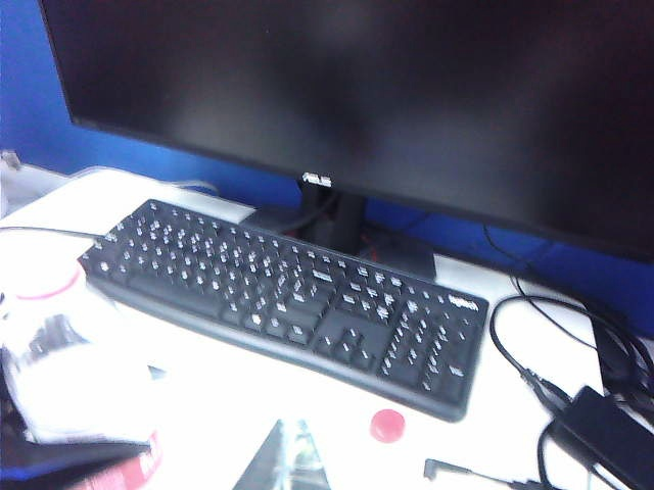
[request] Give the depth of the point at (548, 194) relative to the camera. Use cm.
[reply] 39.9 cm
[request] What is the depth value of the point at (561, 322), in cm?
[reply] 53.9 cm
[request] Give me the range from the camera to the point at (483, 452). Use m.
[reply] 0.392 m
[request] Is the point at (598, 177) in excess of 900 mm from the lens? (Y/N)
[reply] N
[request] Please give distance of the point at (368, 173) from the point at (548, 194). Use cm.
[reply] 16.0 cm
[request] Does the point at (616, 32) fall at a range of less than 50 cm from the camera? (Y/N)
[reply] Y
